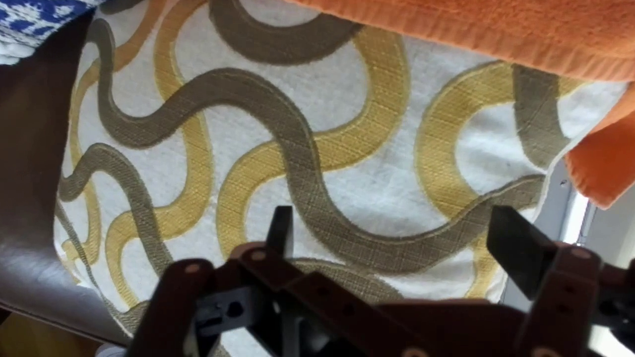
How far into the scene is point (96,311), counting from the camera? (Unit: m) 0.490 m
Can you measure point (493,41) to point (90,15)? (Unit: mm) 347 mm
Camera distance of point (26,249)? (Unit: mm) 435 mm
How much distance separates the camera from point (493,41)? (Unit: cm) 16.8 cm
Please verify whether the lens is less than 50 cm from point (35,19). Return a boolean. True
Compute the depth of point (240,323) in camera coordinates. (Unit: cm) 11.5 cm
